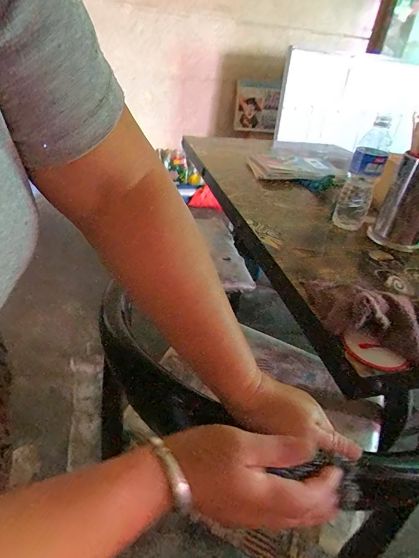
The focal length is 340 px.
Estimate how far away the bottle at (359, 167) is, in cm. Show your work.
Endpoints: (386, 115), (343, 229)
True size ≈ 26.1 cm
Size in pixels = √((386 - 343)² + (229 - 115)²) = 122 px
Distance = focal length × true size / size in pixels = 340 × 26.1 / 122 = 72.7 cm
